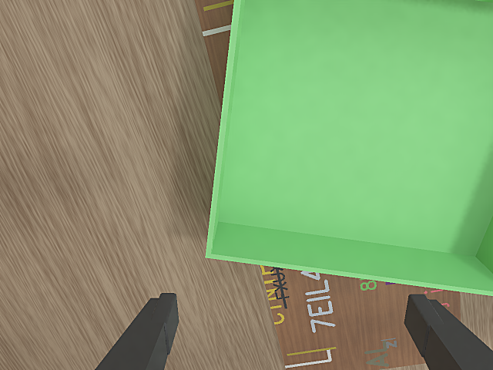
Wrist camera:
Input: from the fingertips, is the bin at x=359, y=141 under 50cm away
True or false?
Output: True
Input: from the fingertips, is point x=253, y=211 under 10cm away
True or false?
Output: False
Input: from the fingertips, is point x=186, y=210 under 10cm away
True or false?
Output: False
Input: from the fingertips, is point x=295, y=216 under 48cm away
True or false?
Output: True
